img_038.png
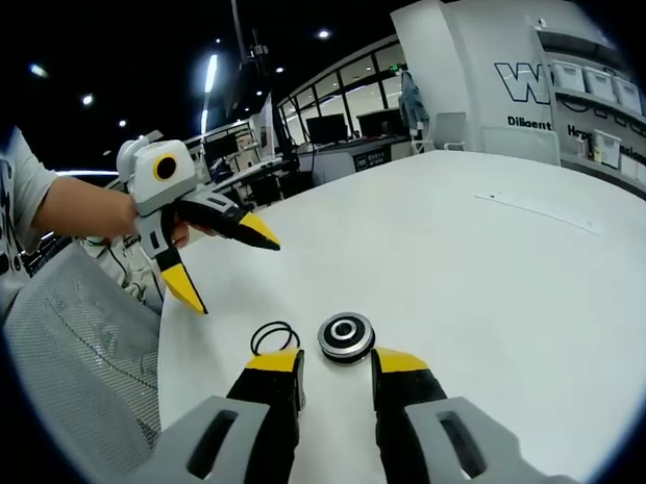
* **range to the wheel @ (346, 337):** 149 mm
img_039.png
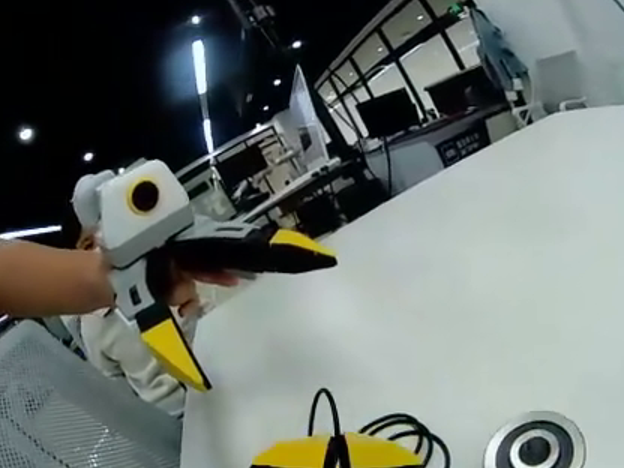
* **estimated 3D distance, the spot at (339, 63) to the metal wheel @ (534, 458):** 5320 mm
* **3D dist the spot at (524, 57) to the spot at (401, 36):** 2156 mm
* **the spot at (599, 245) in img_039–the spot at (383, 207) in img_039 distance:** 453 mm
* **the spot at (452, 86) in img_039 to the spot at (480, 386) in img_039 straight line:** 3238 mm
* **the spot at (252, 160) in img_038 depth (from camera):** 3832 mm
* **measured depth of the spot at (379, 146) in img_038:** 2092 mm
